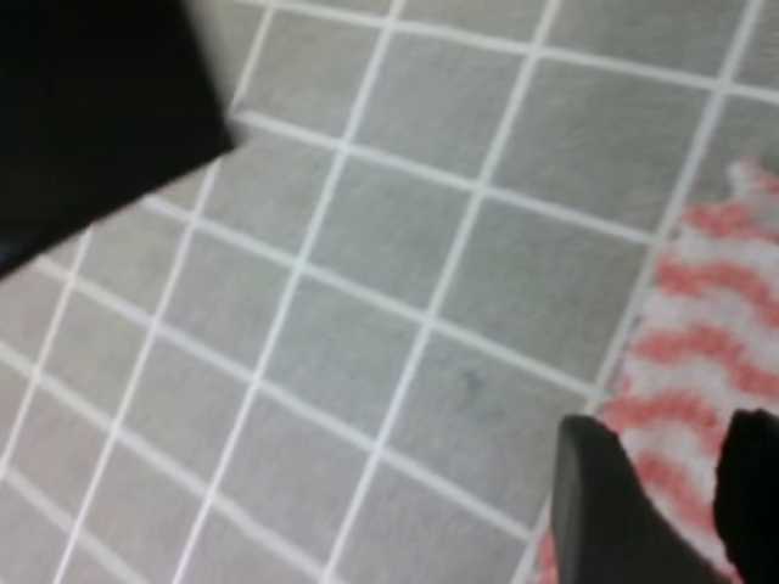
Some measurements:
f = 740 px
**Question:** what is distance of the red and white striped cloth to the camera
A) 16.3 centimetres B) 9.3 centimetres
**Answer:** A

